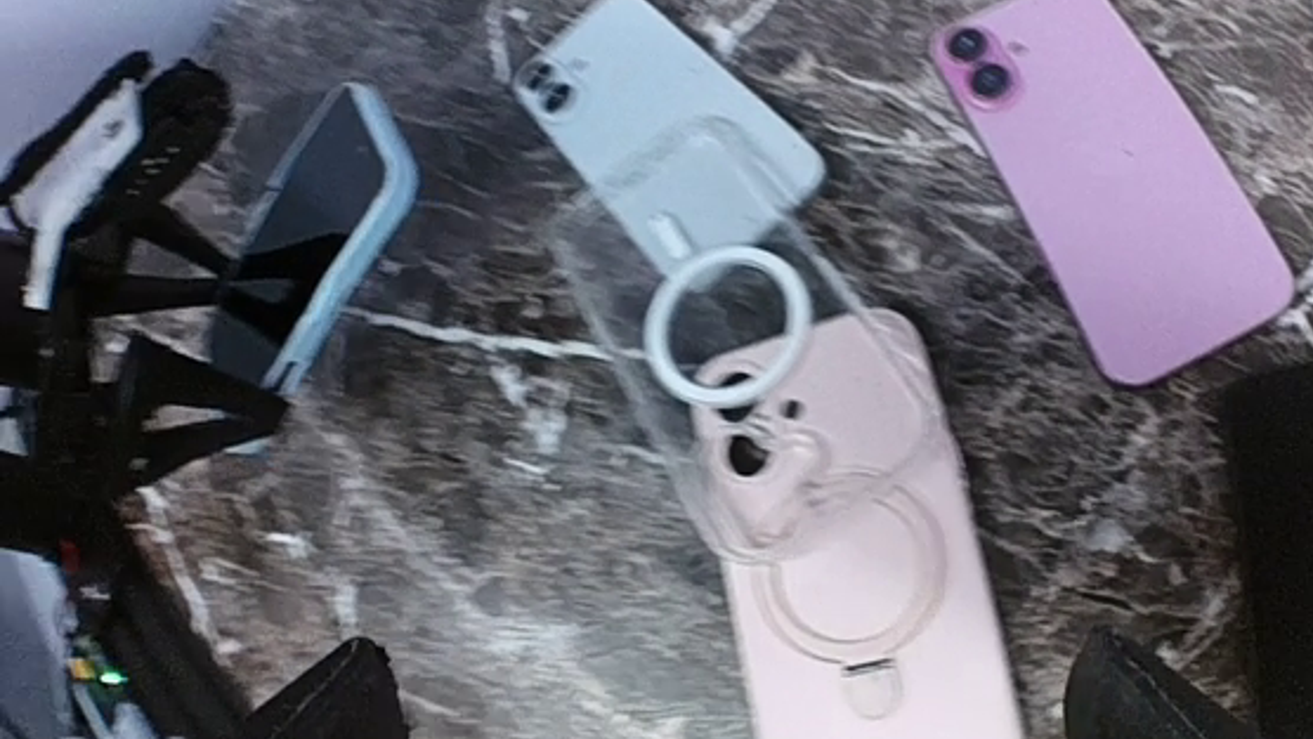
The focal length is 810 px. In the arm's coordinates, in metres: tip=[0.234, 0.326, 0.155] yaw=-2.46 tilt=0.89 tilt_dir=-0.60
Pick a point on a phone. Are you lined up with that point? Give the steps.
Phone: at (1167, 265)
Going straight down, the gripper lands at: (892, 641)
Error right in the picture ≈ 0.093 m
Error up in the picture ≈ 0.104 m
Picture right, in the arm's axes = (cos(yaw), sin(yaw)) = (cos(-2.46), sin(-2.46)) = (-0.777, -0.630)
Picture up, in the arm's axes = (-sin(yaw), cos(yaw)) = (0.630, -0.777)
Move = error right × picture right + error up × picture up = 0.093 × (-0.777, -0.630) + 0.104 × (0.630, -0.777) = (-0.007, -0.139) m
Target = tip + move = (0.234, 0.326) + (-0.007, -0.139) = (0.227, 0.187) m
Length of the move = √((-0.007)² + (-0.139)²) = 0.139 m
Lined up (within 0.02 m)? 0.139 ≥ 0.02, so no
